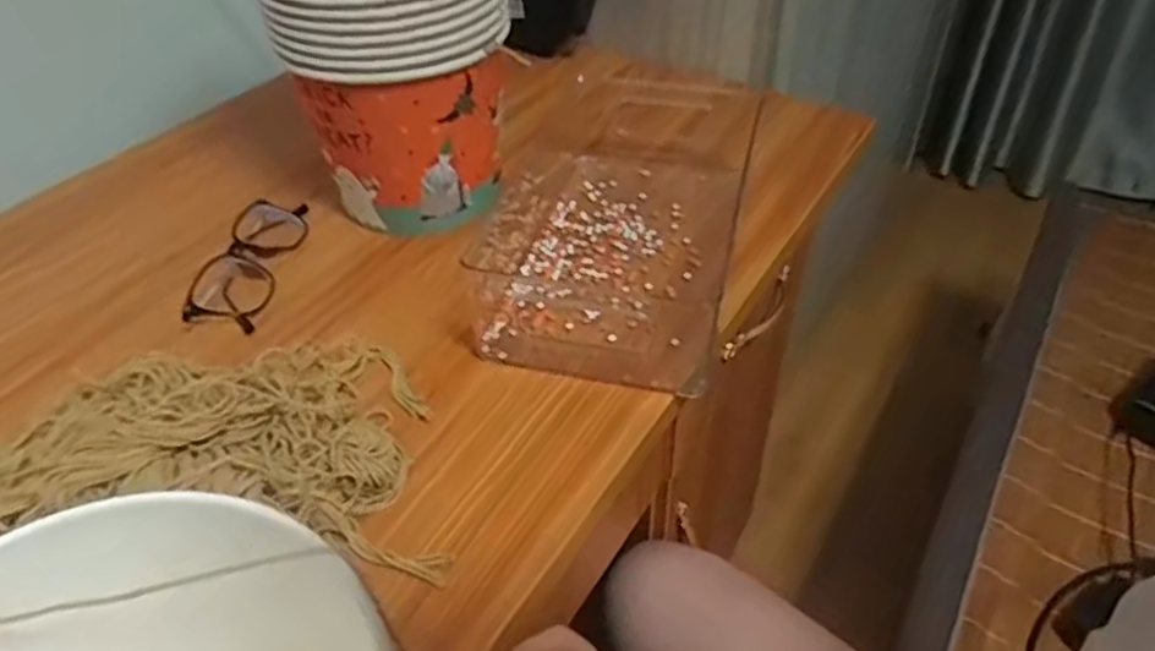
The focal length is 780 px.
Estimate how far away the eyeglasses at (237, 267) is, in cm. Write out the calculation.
Edge pixels: (261, 199), (191, 322)
Actual span ≈ 10.2 cm
Apparent span = √((261 − 191)² + (322 − 199)²) = 142 px
Distance = focal length × actual span ÷ apparent span = 780 × 10.2 ÷ 142 = 56.0 cm
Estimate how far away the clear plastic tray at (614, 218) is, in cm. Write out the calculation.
Edge pixels: (635, 78), (572, 374)
Actual span ≈ 22.0 cm
Apparent span = √((635 − 572)² + (374 − 78)²) = 303 px
Distance = focal length × actual span ÷ apparent span = 780 × 22.0 ÷ 303 = 56.6 cm
